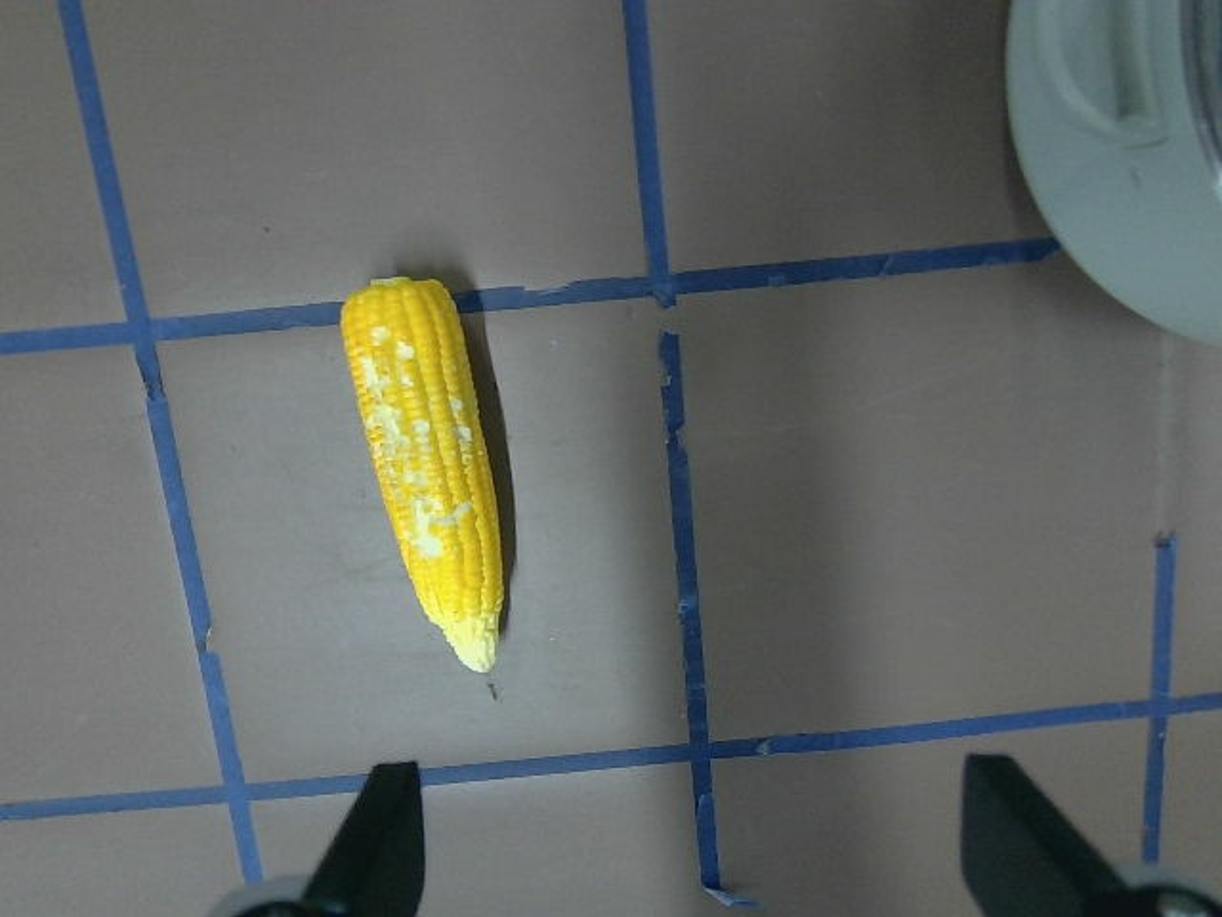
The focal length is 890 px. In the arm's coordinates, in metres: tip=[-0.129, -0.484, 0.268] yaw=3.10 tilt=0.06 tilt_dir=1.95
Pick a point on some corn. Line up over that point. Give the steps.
Corn: pixel (405, 348)
Going straight down, the gripper lands at: (631, 485)
Offset right in the image ≈ -0.094 m
Offset up in the image ≈ 0.070 m
Image right, in the arm's axes = (cos(yaw), sin(yaw)) = (cos(3.10), sin(3.10)) = (-0.999, 0.042)
Image up, in the arm's axes = (-sin(yaw), cos(yaw)) = (-0.042, -0.999)
Move = offset right · image right + offset up · image up = -0.094 · (-0.999, 0.042) + 0.070 · (-0.042, -0.999) = (0.091, -0.074) m
New position = tip + move = (-0.129, -0.484) + (0.091, -0.074) = (-0.038, -0.558) m
Length of the move = √(0.091² + (-0.074)²) = 0.117 m
Lined up to begin with (within 0.02 m)? 0.117 ≥ 0.02, so no
